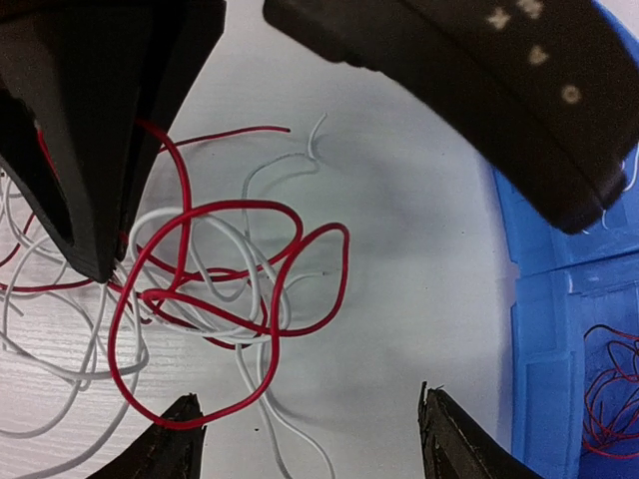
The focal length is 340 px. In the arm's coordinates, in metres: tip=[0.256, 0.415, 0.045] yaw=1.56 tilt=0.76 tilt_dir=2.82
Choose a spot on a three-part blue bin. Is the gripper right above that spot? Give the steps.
Three-part blue bin: at (577, 283)
Spot straight below the gripper: (280, 389)
Offset right in the image ≈ 0.119 m
Offset up in the image ≈ 0.036 m
Image right, in the arm's axes = (cos(yaw), sin(yaw)) = (cos(1.56), sin(1.56)) = (0.011, 1.000)
Image up, in the arm's axes = (-sin(yaw), cos(yaw)) = (-1.000, 0.011)
Move = offset right × image right + offset up × image up = 0.119 × (0.011, 1.000) + 0.036 × (-1.000, 0.011) = (-0.035, 0.119) m
Target = tip + move = (0.256, 0.415) + (-0.035, 0.119) = (0.221, 0.534) m
Length of the move = √((-0.035)² + 0.119²) = 0.124 m
Lined up (within 0.02 m)? 0.124 ≥ 0.02, so no
